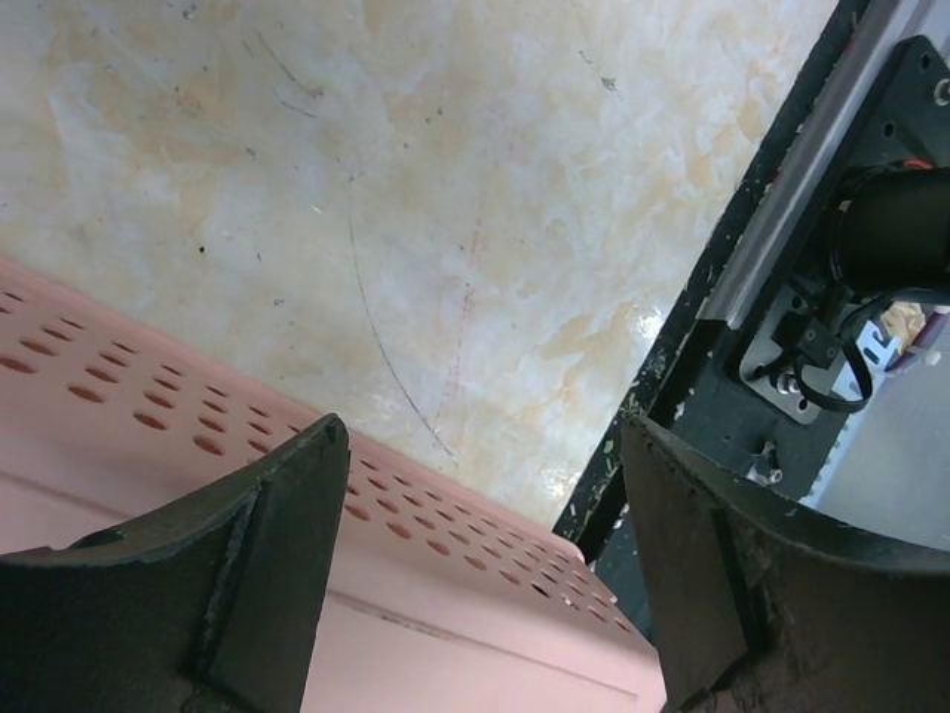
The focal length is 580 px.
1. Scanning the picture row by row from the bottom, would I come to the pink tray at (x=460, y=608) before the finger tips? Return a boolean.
True
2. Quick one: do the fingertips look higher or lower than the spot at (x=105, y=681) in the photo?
Higher
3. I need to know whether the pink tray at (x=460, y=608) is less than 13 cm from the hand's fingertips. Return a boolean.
True
